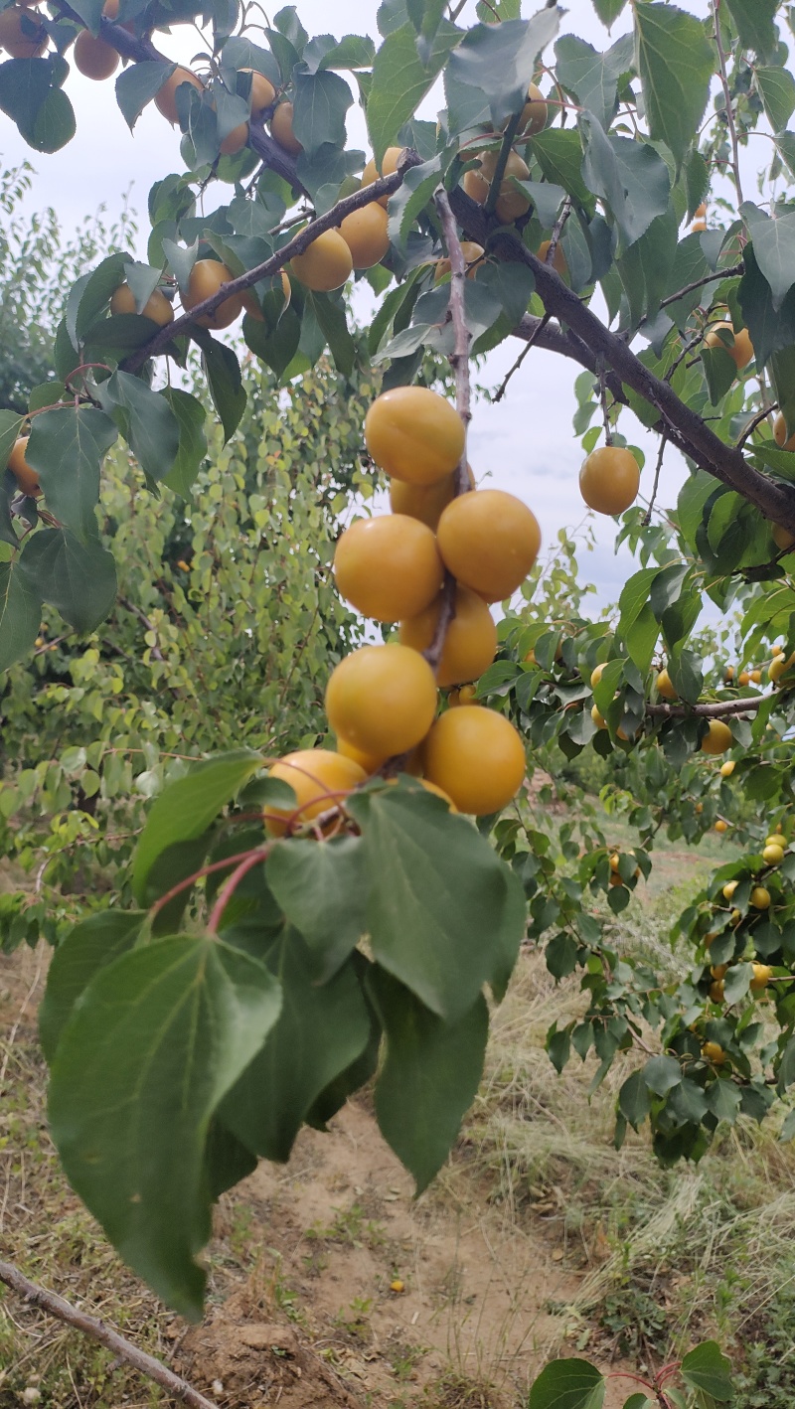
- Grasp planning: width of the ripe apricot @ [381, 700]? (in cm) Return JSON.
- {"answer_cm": 3.7}
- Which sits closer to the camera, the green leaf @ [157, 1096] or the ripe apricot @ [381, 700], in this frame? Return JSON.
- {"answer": "green leaf"}
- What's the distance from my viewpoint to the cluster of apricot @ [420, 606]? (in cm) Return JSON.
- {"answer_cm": 40.4}
